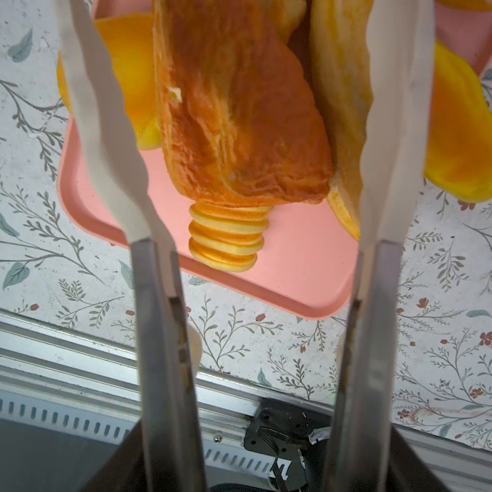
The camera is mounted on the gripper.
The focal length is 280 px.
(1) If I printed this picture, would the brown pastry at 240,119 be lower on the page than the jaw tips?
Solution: Nope.
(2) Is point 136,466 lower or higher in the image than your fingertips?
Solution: Lower.
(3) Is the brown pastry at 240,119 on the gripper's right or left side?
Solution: Left.
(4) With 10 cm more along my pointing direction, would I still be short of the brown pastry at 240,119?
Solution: Nope.
